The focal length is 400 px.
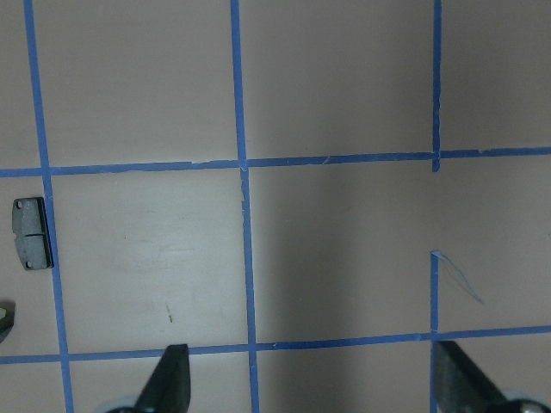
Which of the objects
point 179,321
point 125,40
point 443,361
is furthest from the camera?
point 179,321

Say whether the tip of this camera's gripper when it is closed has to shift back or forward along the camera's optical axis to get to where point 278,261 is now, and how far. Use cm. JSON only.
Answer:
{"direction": "forward", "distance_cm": 34.7}

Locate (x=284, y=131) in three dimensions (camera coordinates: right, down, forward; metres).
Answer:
(0.008, -0.094, 0.489)

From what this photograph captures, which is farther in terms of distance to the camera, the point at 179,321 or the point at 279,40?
the point at 179,321

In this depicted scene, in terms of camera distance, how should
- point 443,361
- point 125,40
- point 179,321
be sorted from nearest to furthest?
point 443,361 → point 125,40 → point 179,321

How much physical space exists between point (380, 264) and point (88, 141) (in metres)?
0.393

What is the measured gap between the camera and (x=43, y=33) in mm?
464

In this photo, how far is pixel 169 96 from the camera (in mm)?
478

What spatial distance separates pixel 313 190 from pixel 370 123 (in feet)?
0.354

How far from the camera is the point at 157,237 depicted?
19.58 inches

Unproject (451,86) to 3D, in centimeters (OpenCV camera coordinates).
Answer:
(21.4, -15.0, 49.1)

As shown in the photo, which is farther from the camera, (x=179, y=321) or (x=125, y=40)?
(x=179, y=321)

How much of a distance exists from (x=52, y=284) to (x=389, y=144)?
45.6cm

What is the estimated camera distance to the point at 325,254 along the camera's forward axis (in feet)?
1.669

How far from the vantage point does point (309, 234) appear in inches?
19.88

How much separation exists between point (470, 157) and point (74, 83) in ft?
1.612

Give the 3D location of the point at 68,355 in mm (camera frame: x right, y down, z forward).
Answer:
(-268, 189, 510)

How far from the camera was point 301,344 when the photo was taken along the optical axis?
0.521 m

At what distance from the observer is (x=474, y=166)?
504 millimetres

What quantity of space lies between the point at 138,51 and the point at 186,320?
33.5cm

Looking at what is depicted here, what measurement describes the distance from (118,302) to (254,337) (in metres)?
0.178

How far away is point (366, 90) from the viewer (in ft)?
1.599

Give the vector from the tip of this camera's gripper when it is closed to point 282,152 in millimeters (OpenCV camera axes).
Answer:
(-6, -126, 332)

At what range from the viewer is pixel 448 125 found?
496mm

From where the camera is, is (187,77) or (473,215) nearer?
(187,77)

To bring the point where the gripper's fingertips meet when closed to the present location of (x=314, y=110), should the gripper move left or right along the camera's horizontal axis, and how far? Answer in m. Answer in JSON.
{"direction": "right", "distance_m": 0.033}

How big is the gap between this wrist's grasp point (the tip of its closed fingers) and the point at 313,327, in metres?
0.374
